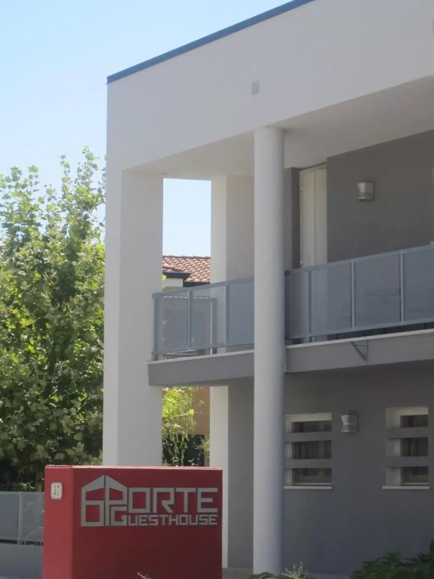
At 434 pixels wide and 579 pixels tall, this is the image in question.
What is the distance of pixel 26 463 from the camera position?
26.5 metres

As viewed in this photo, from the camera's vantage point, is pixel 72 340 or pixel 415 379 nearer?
pixel 415 379

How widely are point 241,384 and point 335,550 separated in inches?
139

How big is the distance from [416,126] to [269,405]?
4.55 meters

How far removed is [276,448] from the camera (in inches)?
651

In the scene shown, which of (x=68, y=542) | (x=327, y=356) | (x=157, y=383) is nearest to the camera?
(x=68, y=542)

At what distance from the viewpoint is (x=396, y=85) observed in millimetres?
15075

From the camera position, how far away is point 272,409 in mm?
16553

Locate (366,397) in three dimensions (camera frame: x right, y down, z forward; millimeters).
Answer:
(2295, 1667, 17978)

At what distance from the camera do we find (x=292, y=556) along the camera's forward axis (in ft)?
61.6

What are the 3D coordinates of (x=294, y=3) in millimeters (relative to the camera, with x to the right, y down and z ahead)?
(1097, -4050, 16649)

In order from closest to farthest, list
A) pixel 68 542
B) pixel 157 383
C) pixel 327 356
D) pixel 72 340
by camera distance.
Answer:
1. pixel 68 542
2. pixel 327 356
3. pixel 157 383
4. pixel 72 340

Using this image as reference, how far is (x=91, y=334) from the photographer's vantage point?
26563 millimetres

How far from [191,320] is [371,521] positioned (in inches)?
165

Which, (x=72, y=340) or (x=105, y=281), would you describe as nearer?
(x=105, y=281)

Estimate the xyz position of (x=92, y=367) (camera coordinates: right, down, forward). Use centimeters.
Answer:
(-279, 176, 2637)

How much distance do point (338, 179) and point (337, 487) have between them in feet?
16.0

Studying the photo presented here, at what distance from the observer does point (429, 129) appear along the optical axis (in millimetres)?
17049

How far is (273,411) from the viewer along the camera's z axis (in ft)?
54.3

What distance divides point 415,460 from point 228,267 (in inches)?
214

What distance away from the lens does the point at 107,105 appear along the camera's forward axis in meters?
20.3

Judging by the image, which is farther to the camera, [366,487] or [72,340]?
[72,340]

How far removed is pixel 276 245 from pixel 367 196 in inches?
85.3
